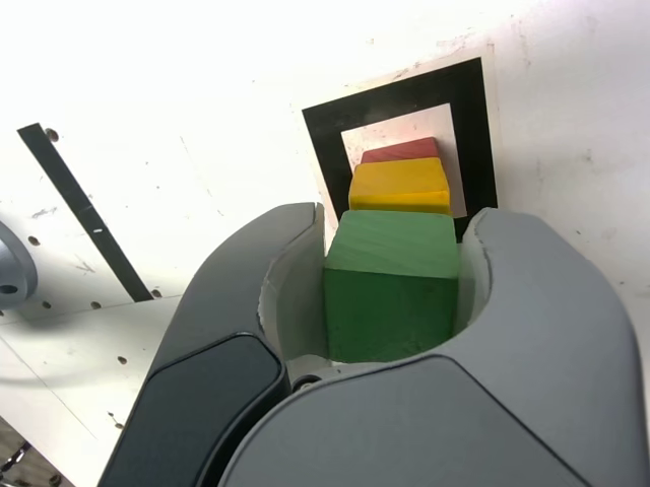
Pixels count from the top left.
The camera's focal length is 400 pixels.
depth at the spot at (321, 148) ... 237 mm
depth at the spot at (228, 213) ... 271 mm
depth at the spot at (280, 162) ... 246 mm
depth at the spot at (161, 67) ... 227 mm
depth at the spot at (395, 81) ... 211 mm
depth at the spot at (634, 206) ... 226 mm
